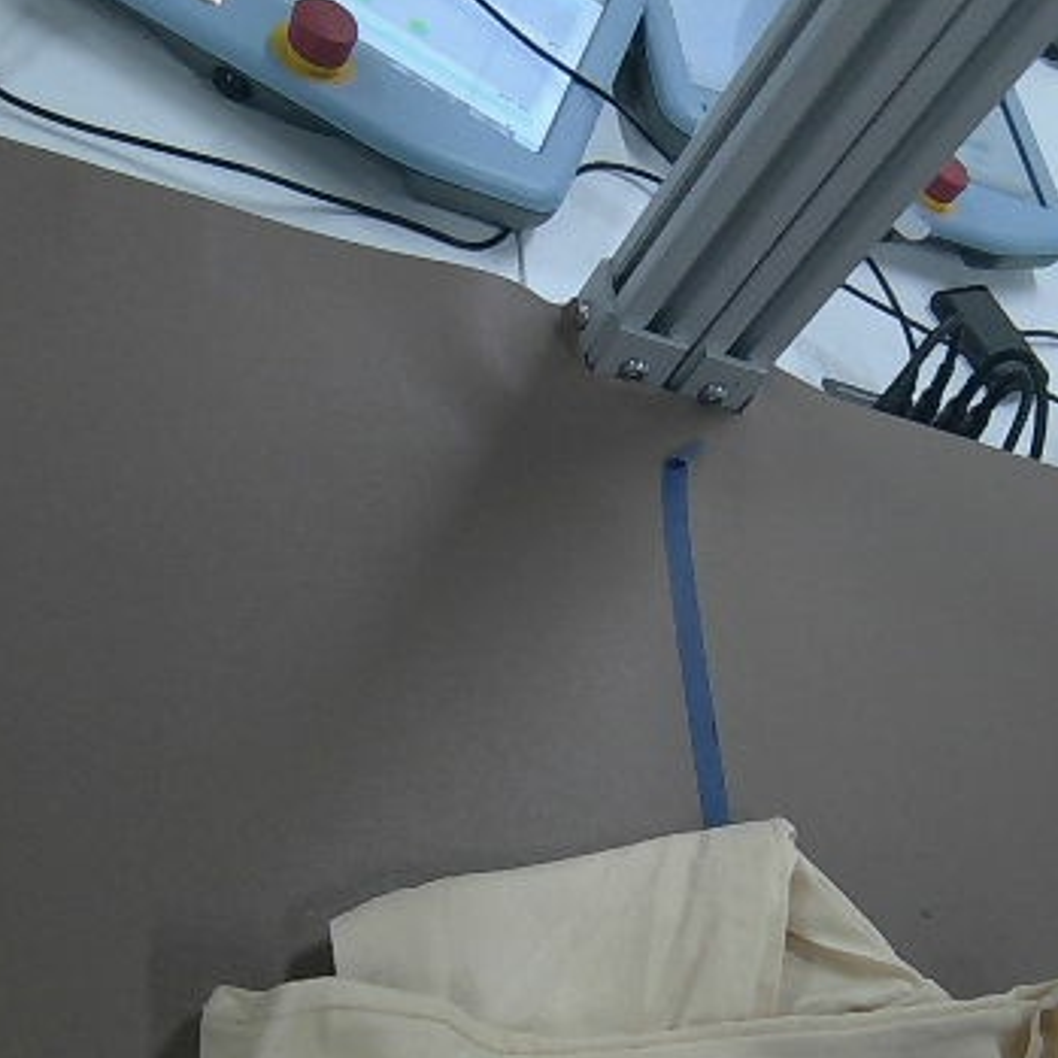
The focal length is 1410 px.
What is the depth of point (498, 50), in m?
0.68
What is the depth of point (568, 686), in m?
0.42
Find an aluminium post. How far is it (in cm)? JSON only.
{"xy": [813, 156], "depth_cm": 41.1}
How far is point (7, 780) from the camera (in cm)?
32.4
